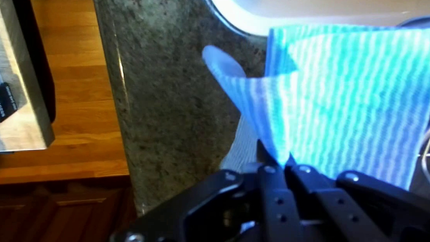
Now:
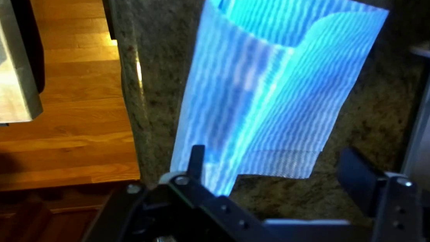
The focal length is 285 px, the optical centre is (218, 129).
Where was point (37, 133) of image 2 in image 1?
hidden
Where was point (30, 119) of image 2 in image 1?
[45, 147]
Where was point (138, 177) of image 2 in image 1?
hidden
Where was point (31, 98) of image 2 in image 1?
[46, 130]
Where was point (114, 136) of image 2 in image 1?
[116, 134]
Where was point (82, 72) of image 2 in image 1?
[86, 75]
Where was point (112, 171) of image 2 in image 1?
[114, 167]
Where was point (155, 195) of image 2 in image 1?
on the gripper
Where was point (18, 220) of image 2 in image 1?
[27, 211]
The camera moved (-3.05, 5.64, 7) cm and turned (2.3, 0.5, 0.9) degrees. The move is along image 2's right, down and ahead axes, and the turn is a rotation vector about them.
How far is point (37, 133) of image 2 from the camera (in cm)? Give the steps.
In image 1: hidden, so can't triangulate
Depth by eye ~ 121.4 cm
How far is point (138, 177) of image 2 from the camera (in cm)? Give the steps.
In image 1: hidden, so can't triangulate
Depth by eye ~ 136.6 cm
